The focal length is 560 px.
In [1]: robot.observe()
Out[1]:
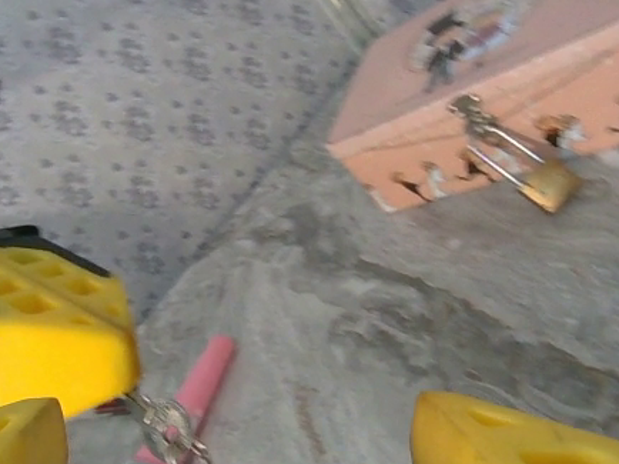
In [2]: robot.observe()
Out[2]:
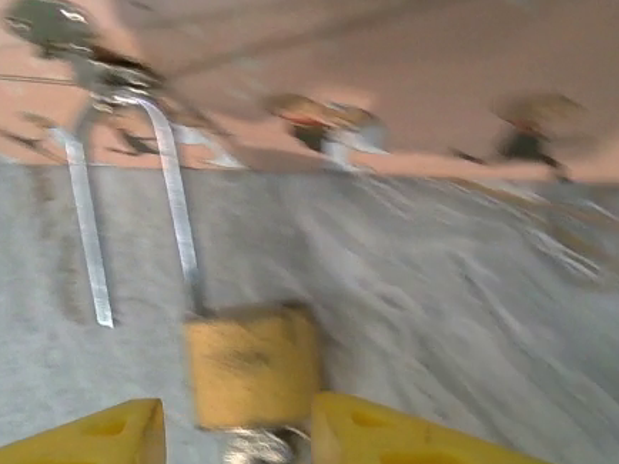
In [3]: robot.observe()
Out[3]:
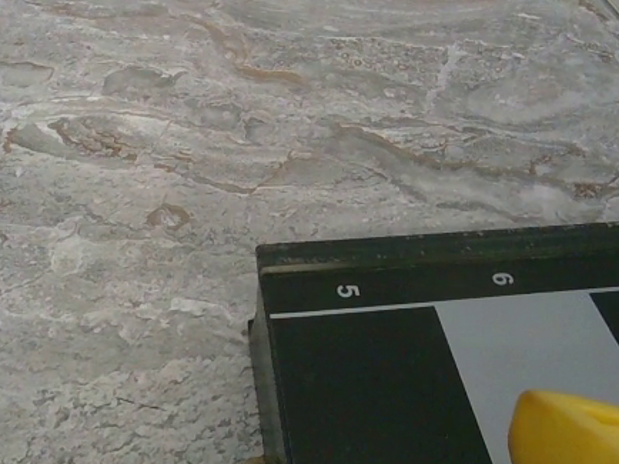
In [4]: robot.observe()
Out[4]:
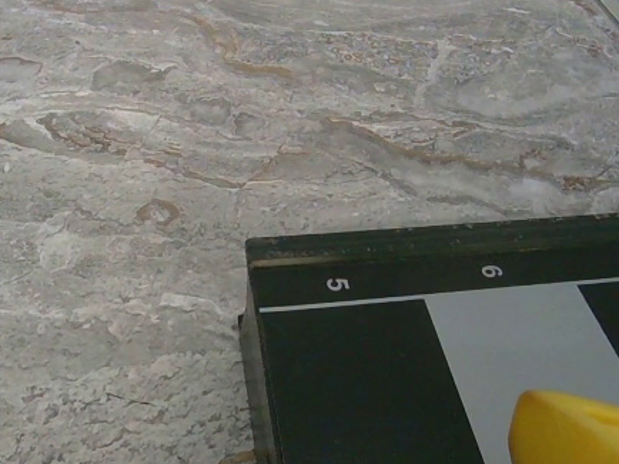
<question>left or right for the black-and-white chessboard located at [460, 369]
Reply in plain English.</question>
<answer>Measured against the claw, the black-and-white chessboard located at [460, 369] lies right.</answer>
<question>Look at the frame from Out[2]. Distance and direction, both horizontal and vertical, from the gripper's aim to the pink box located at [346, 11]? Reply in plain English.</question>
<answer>To center the pink box located at [346, 11] on the tool axis, the gripper moves 0.017 m to the right and 0.063 m up.</answer>
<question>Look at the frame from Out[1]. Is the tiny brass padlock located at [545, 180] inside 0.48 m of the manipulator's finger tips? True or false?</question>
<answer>true</answer>
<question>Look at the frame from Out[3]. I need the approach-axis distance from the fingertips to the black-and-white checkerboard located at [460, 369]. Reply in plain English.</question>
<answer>The approach-axis offset between the TCP and the black-and-white checkerboard located at [460, 369] is 0.027 m.</answer>
